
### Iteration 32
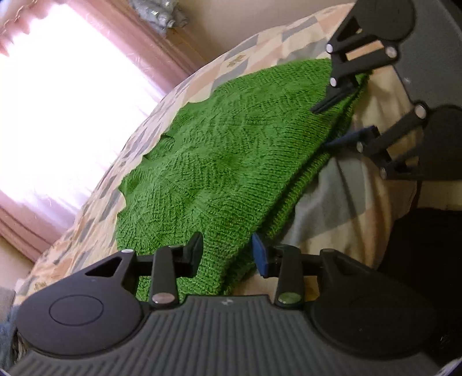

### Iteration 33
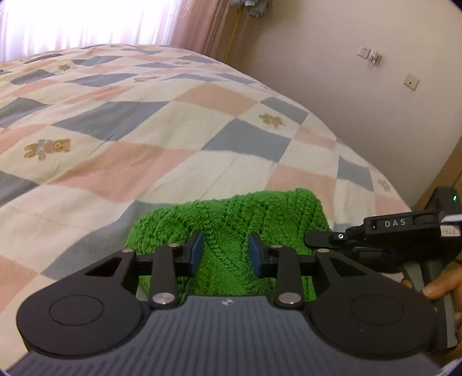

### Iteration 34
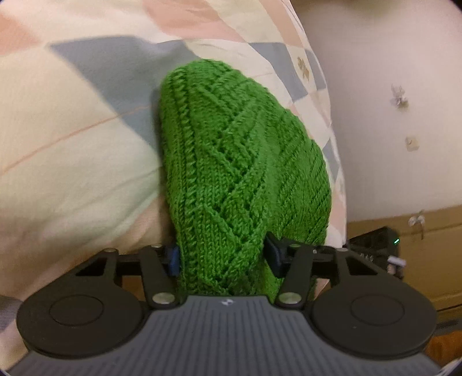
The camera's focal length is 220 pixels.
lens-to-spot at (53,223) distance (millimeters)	75
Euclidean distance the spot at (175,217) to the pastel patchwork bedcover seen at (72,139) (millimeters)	71
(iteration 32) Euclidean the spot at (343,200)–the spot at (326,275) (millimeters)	90
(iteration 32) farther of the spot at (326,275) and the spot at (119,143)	spot at (119,143)
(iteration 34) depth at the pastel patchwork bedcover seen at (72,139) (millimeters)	85
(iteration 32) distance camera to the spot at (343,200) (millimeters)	146
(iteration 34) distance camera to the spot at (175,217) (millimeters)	116
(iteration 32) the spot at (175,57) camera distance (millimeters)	1813
